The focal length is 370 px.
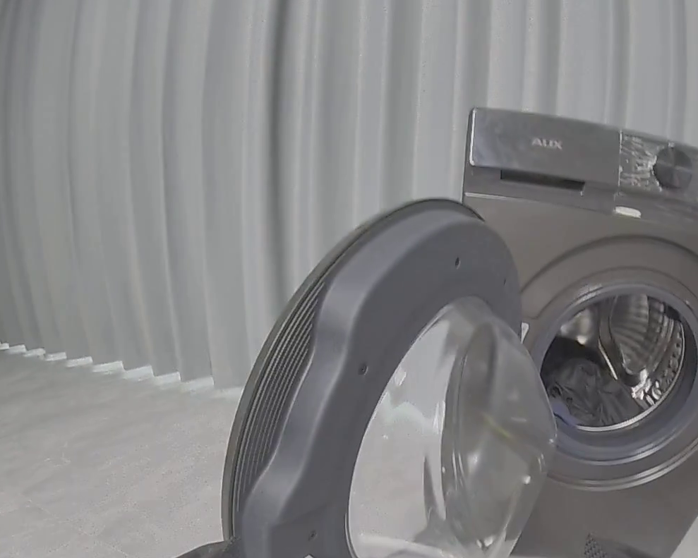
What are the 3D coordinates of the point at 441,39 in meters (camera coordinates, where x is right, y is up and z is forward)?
(0.232, 0.681, 0.945)

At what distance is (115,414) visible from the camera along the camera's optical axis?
3.946 feet

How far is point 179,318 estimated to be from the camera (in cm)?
132.5

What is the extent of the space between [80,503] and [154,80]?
131.5 cm

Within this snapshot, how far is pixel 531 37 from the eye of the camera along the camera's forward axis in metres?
0.845

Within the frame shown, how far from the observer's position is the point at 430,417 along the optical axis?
9.46 inches

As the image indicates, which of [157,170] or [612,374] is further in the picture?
[157,170]

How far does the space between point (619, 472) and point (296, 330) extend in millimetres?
663

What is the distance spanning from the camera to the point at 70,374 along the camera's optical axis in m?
1.513

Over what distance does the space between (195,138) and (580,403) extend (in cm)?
132.4

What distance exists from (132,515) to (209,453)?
0.296 meters

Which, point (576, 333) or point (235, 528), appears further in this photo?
point (576, 333)

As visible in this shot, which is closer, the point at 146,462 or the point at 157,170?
the point at 146,462

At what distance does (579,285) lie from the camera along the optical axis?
19.02 inches

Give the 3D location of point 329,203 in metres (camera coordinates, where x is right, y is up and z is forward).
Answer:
(-0.062, 0.229, 1.132)

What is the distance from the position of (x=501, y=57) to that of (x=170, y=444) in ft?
4.929

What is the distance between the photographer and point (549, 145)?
45.5cm

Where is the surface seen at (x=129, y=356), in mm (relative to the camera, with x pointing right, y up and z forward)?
(-953, -294, 1460)

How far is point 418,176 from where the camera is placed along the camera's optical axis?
1.059 m

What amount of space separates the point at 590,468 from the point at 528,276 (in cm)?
37.8

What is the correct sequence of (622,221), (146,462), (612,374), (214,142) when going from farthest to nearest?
(214,142)
(146,462)
(612,374)
(622,221)

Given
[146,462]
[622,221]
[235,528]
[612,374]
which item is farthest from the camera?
[146,462]

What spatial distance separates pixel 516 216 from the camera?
19.35 inches
